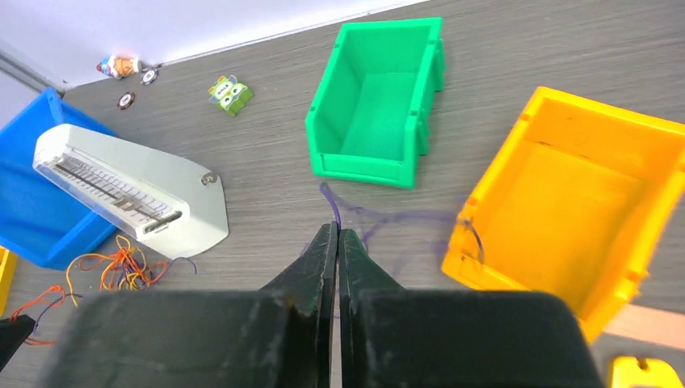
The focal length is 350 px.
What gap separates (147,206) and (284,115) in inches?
8.58

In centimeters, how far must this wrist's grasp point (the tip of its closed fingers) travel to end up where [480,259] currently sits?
23.2

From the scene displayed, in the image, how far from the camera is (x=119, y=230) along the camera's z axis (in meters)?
0.52

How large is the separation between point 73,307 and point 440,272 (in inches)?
20.26

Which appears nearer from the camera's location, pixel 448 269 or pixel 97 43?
pixel 448 269

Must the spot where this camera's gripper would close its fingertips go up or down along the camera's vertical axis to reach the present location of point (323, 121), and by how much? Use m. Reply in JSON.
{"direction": "up", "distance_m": 0.099}

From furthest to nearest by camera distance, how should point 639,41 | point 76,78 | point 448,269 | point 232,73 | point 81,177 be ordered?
point 76,78 > point 232,73 > point 639,41 > point 81,177 > point 448,269

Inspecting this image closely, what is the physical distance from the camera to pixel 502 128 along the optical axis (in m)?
0.38

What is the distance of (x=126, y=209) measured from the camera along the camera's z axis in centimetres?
37.8

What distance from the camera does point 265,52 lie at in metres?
0.57

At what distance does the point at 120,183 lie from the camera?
35.2cm

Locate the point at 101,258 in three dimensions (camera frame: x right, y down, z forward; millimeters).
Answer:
(-362, 94, 515)

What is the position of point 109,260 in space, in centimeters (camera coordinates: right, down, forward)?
(-34.5, 9.6, 50.7)

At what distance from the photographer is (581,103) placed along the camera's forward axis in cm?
28.4

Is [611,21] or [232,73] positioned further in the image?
[232,73]

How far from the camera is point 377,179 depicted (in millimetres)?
371

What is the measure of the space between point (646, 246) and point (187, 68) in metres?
0.69

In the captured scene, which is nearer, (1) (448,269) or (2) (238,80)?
(1) (448,269)

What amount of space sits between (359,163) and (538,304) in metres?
0.34

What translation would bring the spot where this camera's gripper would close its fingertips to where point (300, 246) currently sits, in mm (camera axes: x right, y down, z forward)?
(-48, 44, 260)

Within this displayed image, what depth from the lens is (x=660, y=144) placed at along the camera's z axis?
10.47 inches

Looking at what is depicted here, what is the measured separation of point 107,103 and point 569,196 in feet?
2.58

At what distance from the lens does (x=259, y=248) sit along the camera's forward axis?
0.43 meters

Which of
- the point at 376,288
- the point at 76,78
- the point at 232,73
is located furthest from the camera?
the point at 76,78

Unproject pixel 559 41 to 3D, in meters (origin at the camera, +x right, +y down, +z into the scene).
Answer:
(0.249, -0.178, 0.401)

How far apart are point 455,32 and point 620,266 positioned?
34.3 cm

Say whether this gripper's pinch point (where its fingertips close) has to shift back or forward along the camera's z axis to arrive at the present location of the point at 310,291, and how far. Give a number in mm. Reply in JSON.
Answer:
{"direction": "back", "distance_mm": 70}
